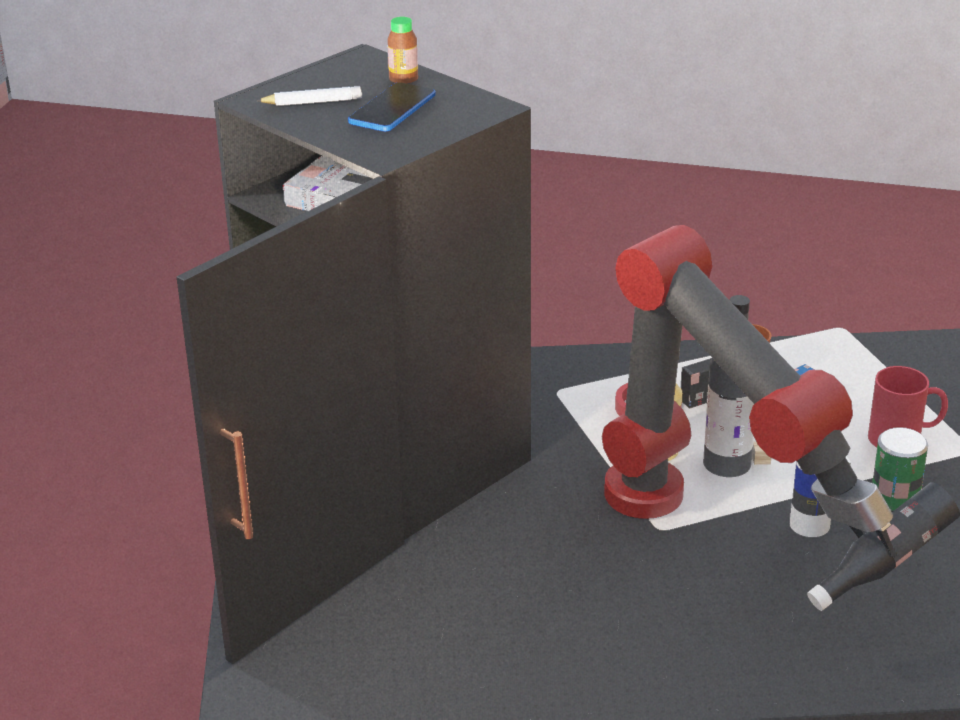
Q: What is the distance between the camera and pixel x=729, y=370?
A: approximately 7.5 feet
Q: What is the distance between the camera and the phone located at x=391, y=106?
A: approximately 7.8 feet
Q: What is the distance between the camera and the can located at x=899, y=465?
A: approximately 8.3 feet
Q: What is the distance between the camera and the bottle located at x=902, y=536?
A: approximately 7.4 feet
